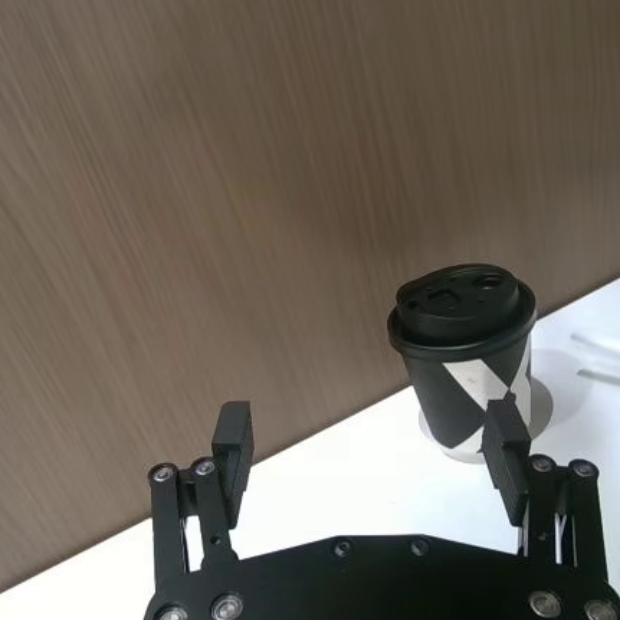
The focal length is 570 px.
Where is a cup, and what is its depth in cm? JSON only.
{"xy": [459, 321], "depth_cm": 30.9}
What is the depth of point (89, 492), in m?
0.374
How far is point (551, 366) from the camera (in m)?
0.429
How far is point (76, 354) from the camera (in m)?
0.344
